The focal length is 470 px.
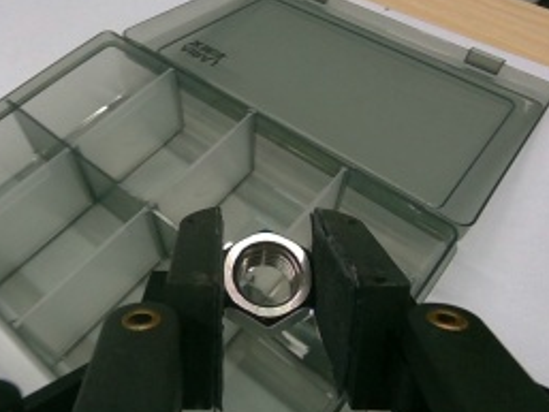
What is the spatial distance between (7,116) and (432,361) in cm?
21.7

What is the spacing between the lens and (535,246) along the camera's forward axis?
0.725 feet

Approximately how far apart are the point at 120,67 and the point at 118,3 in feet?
0.347

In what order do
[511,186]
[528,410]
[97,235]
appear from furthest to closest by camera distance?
[511,186], [97,235], [528,410]

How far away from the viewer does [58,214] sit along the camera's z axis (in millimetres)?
204

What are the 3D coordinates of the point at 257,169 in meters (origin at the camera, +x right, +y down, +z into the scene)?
(-0.009, -0.018, 0.237)

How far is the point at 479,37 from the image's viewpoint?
339 millimetres

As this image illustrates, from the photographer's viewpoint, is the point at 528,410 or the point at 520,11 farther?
the point at 520,11

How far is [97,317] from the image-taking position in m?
0.185

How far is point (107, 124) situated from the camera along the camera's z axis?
0.202 metres

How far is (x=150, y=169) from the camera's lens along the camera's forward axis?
0.776ft

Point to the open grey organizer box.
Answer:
[97, 197]

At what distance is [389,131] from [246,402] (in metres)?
0.156

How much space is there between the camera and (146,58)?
230mm

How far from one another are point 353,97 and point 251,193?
0.087 meters

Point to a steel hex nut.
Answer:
(265, 276)

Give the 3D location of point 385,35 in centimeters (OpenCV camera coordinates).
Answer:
(6.8, -10.6, 30.0)

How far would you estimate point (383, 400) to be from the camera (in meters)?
0.078

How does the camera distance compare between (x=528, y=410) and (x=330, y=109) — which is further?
(x=330, y=109)
